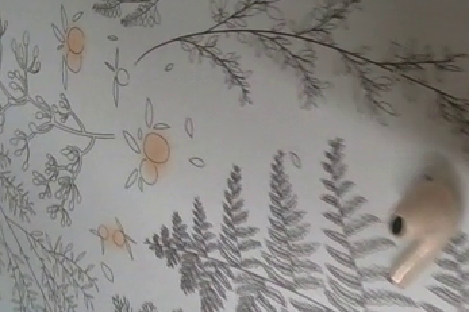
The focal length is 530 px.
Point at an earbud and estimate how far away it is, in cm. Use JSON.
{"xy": [426, 220], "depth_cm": 13.8}
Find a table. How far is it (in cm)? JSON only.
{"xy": [237, 62], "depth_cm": 16.8}
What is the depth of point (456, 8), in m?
0.131
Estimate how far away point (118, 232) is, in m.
0.211
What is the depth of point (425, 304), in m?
0.146
